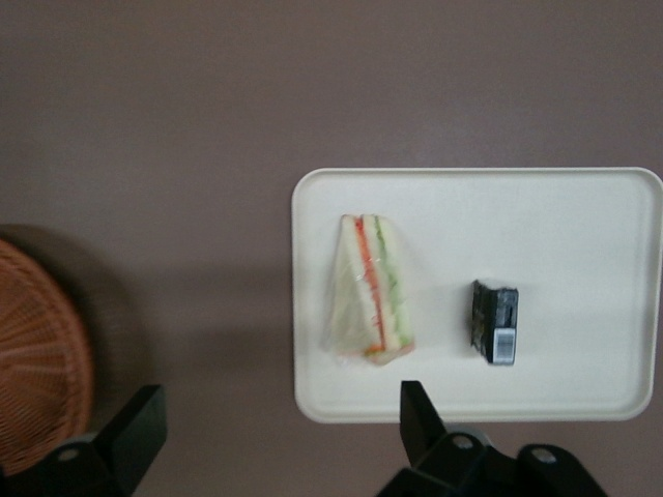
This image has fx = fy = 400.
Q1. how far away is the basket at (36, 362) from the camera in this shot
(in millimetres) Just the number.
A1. 418

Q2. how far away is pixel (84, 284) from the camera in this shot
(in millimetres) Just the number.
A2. 421

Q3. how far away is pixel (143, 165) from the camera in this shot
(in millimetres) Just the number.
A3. 410

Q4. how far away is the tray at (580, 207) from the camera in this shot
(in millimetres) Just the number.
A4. 409

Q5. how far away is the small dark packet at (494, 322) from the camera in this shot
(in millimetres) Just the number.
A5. 367

